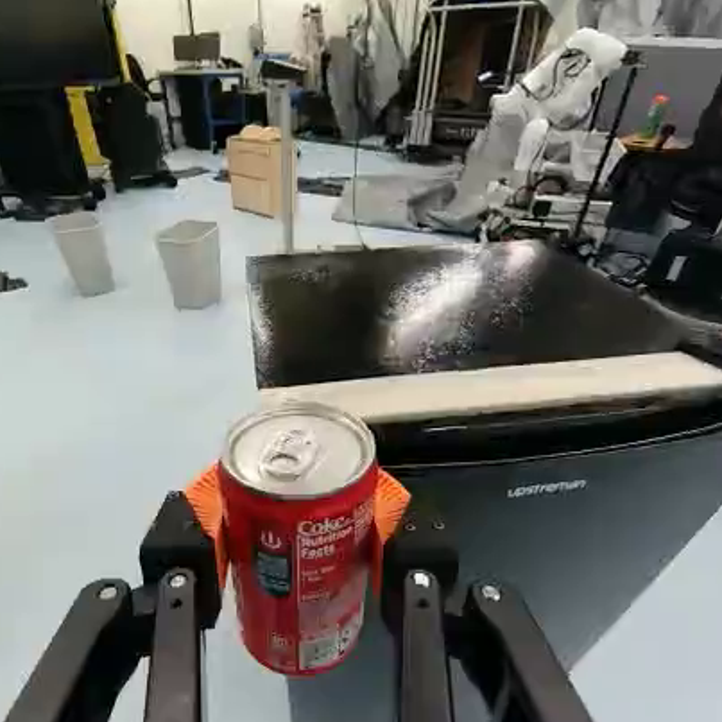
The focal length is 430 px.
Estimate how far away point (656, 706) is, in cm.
84.1
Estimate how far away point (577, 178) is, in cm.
209.2
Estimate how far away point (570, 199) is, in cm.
207.8
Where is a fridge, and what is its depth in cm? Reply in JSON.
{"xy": [570, 475], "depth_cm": 35.9}
